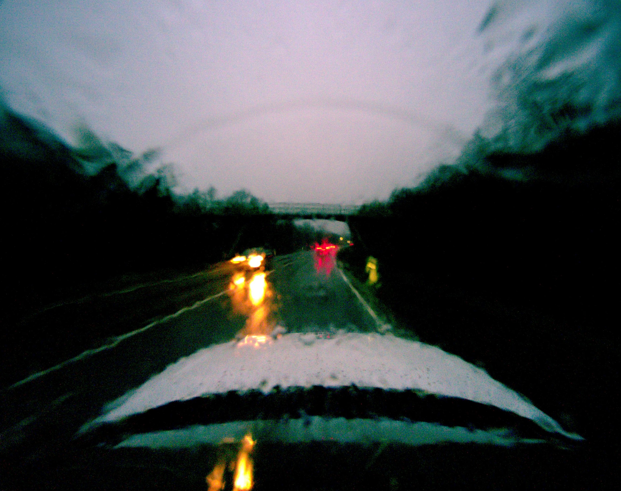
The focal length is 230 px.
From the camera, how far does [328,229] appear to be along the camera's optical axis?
1878 inches

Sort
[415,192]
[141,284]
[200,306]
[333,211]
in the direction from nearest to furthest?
1. [200,306]
2. [141,284]
3. [415,192]
4. [333,211]

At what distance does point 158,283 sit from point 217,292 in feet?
14.0

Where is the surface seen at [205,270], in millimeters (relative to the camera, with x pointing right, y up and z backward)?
(-7509, -1766, -15902)

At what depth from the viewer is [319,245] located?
34327 mm

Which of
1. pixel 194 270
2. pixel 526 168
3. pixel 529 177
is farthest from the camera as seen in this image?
pixel 194 270

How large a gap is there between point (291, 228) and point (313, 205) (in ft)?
154

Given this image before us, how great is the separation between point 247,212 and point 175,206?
286 inches

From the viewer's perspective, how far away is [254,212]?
89.1ft

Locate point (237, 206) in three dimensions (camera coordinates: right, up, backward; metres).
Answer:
(-9.84, 4.67, -29.47)

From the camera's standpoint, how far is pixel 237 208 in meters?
29.5

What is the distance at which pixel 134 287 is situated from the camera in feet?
30.0

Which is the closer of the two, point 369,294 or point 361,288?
point 369,294

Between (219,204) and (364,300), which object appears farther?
(219,204)

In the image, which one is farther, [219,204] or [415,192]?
[219,204]

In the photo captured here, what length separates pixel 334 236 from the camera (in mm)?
47615

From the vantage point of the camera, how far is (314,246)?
113ft

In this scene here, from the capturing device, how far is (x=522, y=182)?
7849 millimetres

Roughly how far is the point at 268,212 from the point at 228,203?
4577mm

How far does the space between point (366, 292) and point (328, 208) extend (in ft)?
77.5

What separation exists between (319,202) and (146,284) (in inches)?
901

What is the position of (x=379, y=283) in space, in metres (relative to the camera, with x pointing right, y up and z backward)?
(2.51, -1.52, -9.04)

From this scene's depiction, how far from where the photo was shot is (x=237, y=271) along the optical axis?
15.9 m
